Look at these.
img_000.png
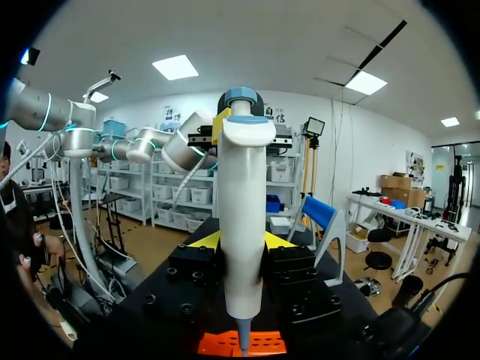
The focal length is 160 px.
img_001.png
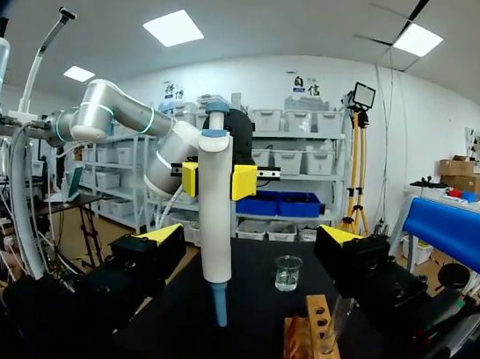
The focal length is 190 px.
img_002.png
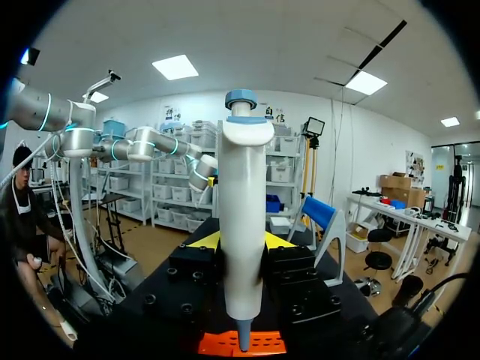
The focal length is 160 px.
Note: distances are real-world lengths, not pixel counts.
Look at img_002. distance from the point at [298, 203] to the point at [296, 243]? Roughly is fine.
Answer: 1.5 meters
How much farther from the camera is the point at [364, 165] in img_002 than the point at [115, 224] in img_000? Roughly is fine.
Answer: 1.2 meters
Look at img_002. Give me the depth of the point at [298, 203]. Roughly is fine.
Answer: 2.1 meters
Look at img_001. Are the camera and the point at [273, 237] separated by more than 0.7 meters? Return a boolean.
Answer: True
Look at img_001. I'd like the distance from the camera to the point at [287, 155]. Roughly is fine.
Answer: 1.7 meters
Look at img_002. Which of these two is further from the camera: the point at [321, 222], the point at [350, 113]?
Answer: The point at [350, 113]
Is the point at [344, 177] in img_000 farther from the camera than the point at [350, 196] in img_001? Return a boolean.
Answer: True
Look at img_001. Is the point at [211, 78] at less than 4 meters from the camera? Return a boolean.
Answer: True
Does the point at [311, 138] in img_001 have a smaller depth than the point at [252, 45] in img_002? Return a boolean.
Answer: False
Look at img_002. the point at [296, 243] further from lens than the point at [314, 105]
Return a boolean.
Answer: False
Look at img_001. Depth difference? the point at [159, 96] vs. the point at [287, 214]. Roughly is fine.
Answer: 0.9 meters
